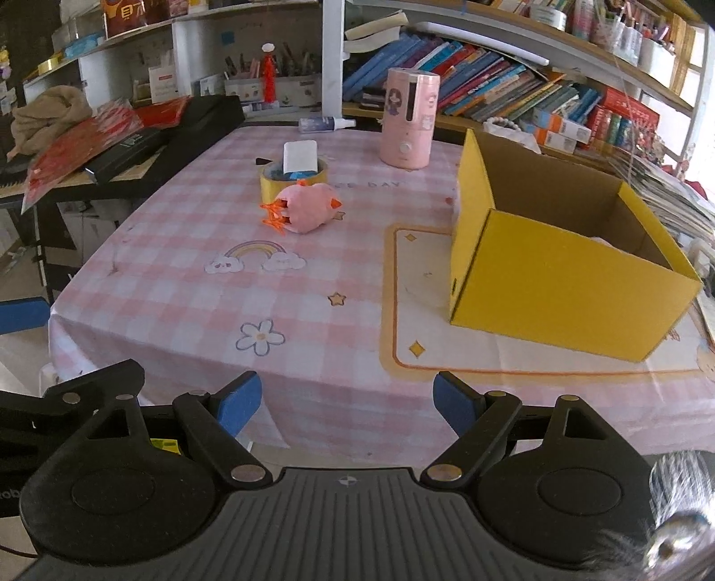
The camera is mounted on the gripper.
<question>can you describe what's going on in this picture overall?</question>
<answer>a black gripper with blue pads reaches towards a table with a pink and white checked cover. on the table are an open yellow box, a round pink toy, a roll of tape and a pink cylinder-shaped item. behind it are cluttered shelves full of books and stationery.</answer>
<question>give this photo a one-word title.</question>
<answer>workspace</answer>
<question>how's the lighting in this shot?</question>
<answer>soft daylight, brighter on the right</answer>
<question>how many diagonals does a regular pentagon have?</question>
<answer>a regular pentagon has five diagonals.</answer>
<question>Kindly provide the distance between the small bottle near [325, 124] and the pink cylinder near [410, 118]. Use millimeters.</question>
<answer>approx. 235 mm</answer>
